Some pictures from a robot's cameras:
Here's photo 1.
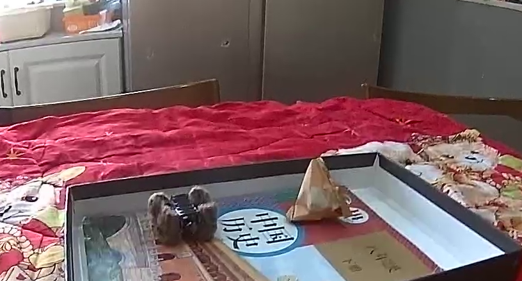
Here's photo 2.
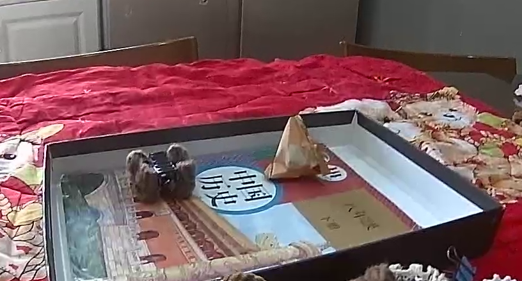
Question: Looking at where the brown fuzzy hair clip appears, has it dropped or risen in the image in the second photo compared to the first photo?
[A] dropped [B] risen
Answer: B

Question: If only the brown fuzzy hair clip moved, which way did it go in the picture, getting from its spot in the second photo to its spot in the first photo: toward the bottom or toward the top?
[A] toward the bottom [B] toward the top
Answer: A

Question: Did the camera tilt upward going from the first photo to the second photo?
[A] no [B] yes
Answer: A

